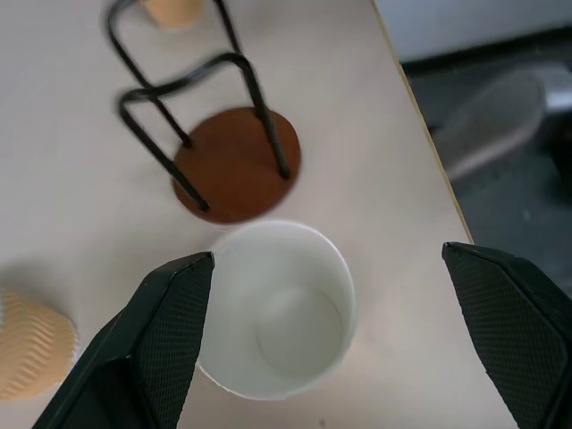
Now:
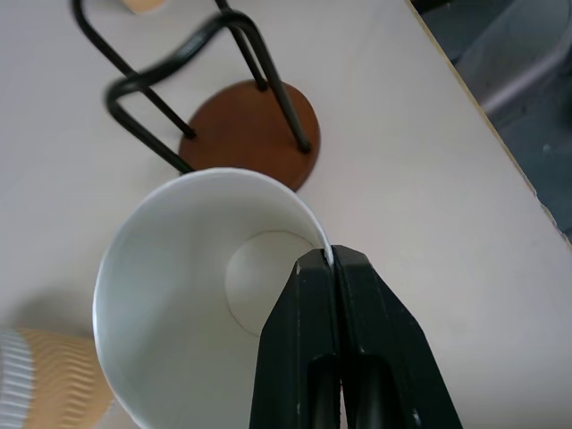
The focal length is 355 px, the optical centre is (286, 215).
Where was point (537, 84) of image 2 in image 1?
[506, 155]
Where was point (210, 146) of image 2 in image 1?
[202, 157]
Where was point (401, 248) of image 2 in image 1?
[354, 277]
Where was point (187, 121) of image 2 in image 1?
[187, 132]
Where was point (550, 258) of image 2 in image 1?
hidden
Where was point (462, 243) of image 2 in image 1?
[408, 281]
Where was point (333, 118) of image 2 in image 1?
[315, 152]
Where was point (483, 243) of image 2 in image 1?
[425, 284]
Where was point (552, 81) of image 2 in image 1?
[519, 155]
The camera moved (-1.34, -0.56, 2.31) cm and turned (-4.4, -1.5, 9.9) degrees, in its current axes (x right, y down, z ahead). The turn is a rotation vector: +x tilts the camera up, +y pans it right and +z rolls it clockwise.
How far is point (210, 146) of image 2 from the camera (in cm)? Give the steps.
In image 1: (202, 157)
Lens distortion: small
Corrected for the turn = (202, 157) rotated by (4.4, 1.5, -9.9) degrees = (199, 144)
Shift in x = 199 - 210 = -11 px
Pixels from centre = 199 - 286 = -87 px
Depth = (focal length × move right - pixels from centre × move ahead) / shift = (355 × (-1.34) - (-87) × 2.31) / (-11) = (-475.7 - (-200.97)) / (-11) = -274.73 / (-11) = 25.0 cm
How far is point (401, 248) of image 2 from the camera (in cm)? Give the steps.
In image 1: (354, 277)
Lens distortion: small
Corrected for the turn = (354, 277) rotated by (4.4, 1.5, -9.9) degrees = (370, 236)
Shift in x = 370 - 401 = -31 px
Pixels from centre = 370 - 286 = 84 px
Depth = (focal length × move right - pixels from centre × move ahead) / shift = (355 × (-1.34) - 84 × 2.31) / (-31) = (-475.7 - 194.04) / (-31) = -669.74 / (-31) = 21.6 cm
